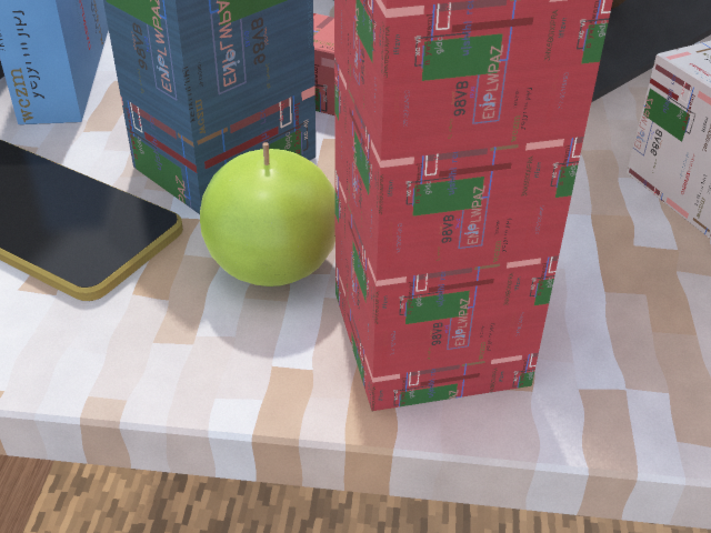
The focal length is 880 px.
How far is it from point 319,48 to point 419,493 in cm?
27.1

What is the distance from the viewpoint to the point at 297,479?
359 millimetres

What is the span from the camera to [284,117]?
46.3 cm

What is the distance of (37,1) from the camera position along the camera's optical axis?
475mm

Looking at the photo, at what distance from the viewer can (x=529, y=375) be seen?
0.363 m

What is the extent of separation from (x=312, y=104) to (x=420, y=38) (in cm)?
22.6

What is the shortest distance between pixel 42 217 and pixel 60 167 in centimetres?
4.5

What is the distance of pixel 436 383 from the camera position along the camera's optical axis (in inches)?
13.91

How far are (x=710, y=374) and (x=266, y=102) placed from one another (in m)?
0.244

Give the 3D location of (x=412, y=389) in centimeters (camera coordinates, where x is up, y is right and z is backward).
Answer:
(-4.9, 2.3, -35.2)

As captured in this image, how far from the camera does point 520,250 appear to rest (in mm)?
316

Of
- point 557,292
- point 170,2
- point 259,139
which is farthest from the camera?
point 259,139

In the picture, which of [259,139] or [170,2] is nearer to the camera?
[170,2]

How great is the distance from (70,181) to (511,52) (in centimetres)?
28.3

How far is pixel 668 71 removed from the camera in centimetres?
43.9

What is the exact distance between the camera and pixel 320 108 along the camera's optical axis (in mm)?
534

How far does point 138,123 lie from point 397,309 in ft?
0.687

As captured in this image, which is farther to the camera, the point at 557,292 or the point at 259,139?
the point at 259,139

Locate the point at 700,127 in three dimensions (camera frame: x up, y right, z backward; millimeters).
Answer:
(67, 165, -430)

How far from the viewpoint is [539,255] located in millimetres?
320

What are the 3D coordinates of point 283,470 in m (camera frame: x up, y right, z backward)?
(-0.083, -0.029, -0.356)

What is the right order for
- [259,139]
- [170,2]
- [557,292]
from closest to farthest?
[170,2]
[557,292]
[259,139]
